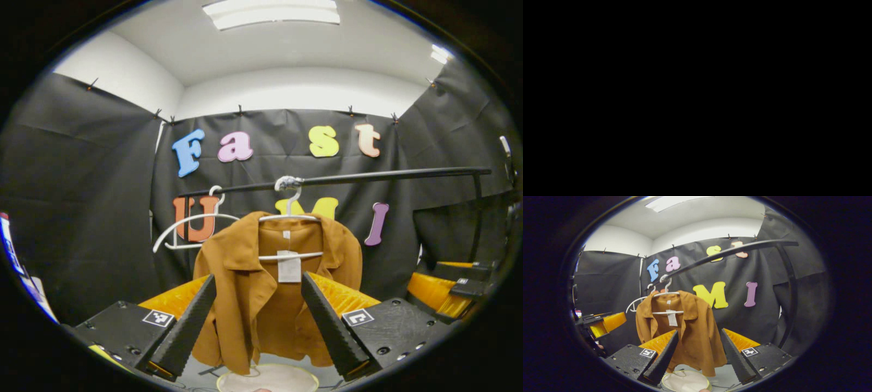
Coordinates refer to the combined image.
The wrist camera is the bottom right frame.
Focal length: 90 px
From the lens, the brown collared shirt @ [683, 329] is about 32.1 centimeters away.
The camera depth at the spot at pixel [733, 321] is 86.3 centimeters.
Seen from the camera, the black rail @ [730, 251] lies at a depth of 17.0 centimeters.
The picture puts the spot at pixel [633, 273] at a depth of 88.7 centimeters.
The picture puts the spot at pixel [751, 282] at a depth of 82.2 centimeters.
